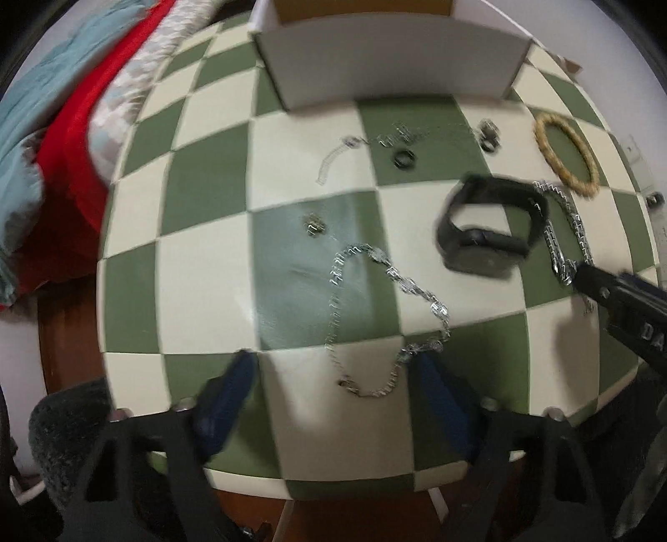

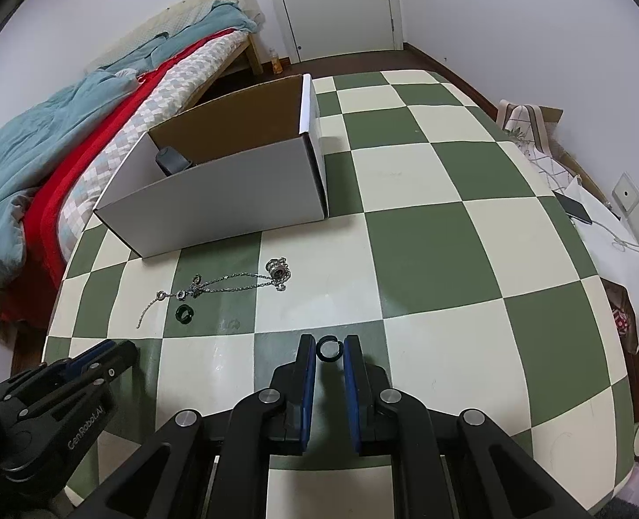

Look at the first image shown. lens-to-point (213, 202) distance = 147 mm
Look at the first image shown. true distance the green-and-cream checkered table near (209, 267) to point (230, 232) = 25 mm
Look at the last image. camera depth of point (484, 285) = 145 mm
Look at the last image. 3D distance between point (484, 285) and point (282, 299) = 127 mm
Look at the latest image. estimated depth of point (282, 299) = 168 mm
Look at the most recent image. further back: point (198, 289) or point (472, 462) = Point (198, 289)
